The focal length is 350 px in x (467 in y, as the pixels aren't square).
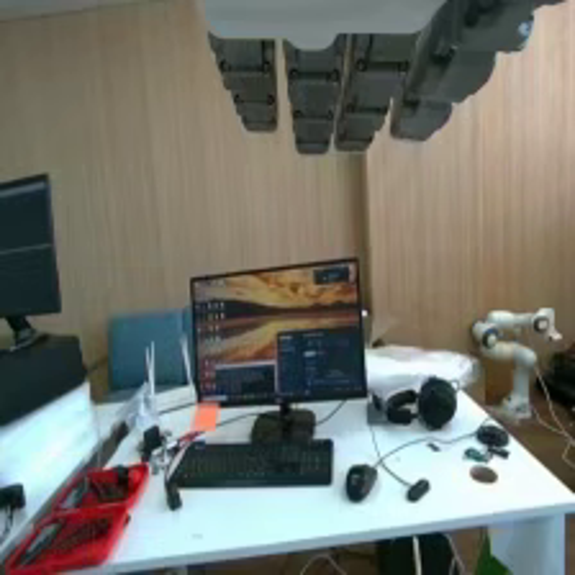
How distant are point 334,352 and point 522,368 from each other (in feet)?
6.574

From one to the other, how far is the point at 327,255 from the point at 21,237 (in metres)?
2.051

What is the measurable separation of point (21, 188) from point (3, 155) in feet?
7.541

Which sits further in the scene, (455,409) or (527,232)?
(527,232)

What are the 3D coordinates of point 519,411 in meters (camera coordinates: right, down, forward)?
(1.631, 0.676, 2.488)

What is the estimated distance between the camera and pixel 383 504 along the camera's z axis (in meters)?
0.792

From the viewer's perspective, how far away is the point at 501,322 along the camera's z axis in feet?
7.927

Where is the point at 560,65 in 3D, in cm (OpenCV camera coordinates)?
(200.0, -123.5, 259.2)

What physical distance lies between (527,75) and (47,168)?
3.725 m

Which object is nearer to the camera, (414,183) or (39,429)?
(39,429)

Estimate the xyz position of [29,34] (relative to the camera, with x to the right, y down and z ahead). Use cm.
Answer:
(-202.9, -147.2, 271.2)

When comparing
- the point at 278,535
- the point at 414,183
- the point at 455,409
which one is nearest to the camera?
the point at 278,535

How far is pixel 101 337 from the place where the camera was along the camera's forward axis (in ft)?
9.264

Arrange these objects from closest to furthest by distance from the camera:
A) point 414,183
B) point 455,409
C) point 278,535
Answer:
point 278,535
point 455,409
point 414,183

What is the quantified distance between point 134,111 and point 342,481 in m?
2.689

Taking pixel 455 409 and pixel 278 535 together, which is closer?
pixel 278 535

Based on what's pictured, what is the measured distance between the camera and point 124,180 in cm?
276.4

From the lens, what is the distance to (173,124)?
107.67 inches

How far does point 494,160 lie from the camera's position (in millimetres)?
2595

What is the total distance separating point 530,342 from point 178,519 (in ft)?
9.347

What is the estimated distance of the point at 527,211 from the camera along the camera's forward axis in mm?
2628

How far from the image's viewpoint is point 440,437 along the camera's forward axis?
98.9 cm

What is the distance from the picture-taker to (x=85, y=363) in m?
2.839
